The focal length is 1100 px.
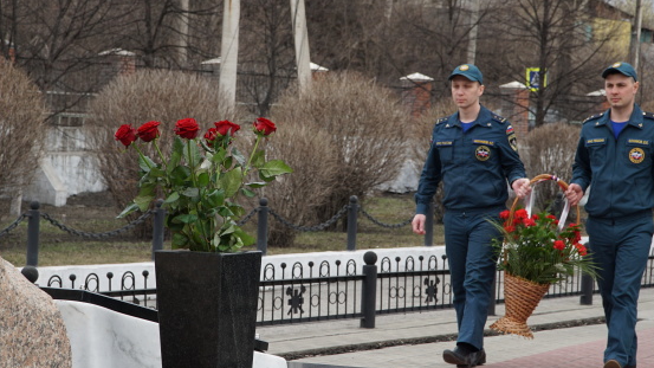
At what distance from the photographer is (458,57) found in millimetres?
34135

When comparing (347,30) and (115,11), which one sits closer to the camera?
(115,11)

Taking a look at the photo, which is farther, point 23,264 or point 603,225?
point 23,264

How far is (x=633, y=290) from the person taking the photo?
747 cm

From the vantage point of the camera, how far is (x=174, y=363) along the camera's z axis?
3.70 m

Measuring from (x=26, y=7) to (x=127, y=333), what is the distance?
1775cm

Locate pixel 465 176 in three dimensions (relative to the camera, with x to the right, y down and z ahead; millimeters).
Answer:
(964, -49, 7706)

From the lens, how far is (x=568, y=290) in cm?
1407

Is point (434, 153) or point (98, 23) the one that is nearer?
point (434, 153)

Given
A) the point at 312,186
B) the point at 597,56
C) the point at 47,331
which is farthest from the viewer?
the point at 597,56

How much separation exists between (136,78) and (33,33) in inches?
218

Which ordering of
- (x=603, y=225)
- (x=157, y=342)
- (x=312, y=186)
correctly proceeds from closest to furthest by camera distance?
1. (x=157, y=342)
2. (x=603, y=225)
3. (x=312, y=186)

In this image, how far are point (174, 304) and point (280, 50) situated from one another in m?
26.2

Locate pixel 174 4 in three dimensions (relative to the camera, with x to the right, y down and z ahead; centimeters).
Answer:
(-356, -419, 2575)

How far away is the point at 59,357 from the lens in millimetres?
3298

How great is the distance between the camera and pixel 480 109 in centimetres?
785

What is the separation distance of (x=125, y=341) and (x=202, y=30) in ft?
84.8

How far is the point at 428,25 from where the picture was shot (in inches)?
1492

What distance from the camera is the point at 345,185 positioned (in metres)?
18.9

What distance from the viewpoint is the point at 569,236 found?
7774 mm

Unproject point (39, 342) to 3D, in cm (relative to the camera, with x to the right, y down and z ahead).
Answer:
(-84, 46, 320)

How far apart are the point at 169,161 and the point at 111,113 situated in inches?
485

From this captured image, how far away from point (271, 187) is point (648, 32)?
173ft
